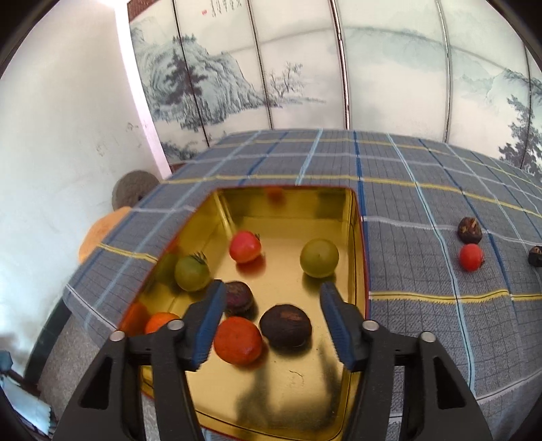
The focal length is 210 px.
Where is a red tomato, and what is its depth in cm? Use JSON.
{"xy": [245, 247], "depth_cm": 20.8}
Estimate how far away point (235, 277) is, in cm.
21.1
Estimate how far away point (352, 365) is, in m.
0.060
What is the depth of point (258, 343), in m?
0.134
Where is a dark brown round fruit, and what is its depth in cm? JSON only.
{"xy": [285, 325], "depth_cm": 13.5}
